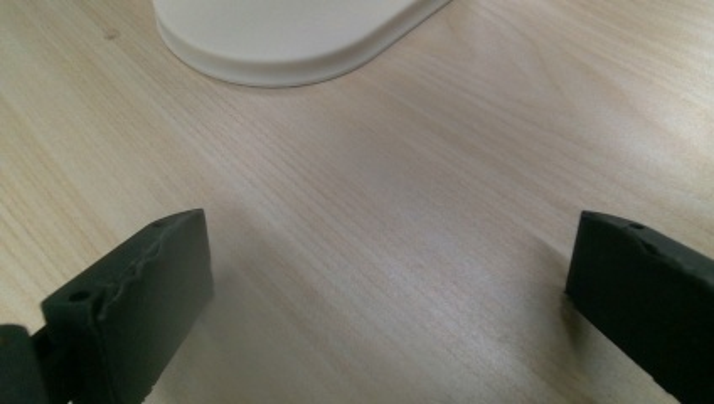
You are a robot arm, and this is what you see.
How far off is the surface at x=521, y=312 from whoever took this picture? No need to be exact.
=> Its depth is about 0.09 m.
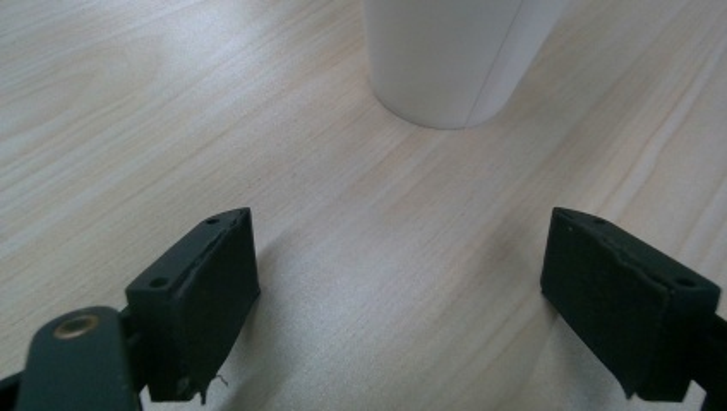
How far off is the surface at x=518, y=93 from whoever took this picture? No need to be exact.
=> Its depth is about 0.14 m.
